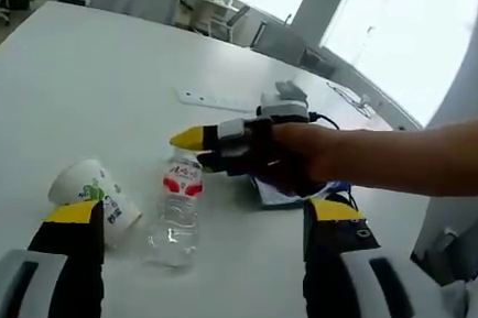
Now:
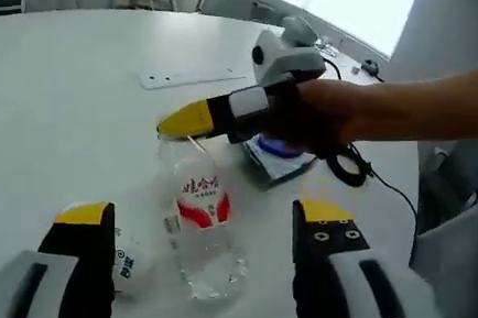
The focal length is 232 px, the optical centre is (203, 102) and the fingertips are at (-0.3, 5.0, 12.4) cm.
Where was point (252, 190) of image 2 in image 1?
[242, 207]
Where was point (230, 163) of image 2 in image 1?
[231, 179]
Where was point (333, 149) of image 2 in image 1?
[309, 186]
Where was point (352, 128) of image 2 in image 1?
[322, 167]
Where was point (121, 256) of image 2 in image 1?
[113, 206]
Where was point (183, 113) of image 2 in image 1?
[188, 133]
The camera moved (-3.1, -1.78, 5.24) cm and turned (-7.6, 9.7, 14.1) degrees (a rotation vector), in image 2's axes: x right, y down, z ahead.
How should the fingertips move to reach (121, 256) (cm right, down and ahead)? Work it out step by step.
Match in image 1: (113, 206)
Lens distortion: too large to triangulate
Depth by eye: about 13.2 cm
Right of the camera: about -5.9 cm
Down from the camera: about 11.1 cm
From the fingertips = (right, down, depth) - fingertips = (-5.9, 11.1, 13.2) - (-0.3, 5.0, 12.4) = (-5.6, 6.1, 0.8) cm
Would closing now pinch that exact spot? no
